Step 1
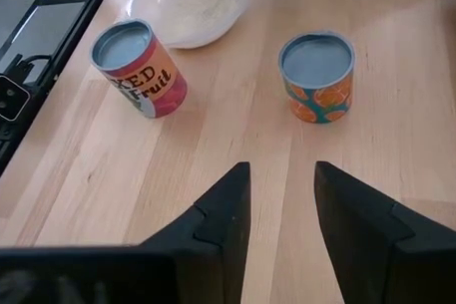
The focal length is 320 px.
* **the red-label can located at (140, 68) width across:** 5.8 centimetres
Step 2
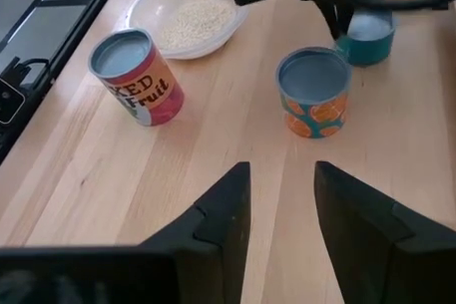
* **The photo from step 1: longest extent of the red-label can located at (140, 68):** 10.3 centimetres
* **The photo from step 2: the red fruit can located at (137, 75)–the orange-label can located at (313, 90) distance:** 16.0 centimetres
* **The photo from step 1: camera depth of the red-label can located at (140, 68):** 29.7 centimetres
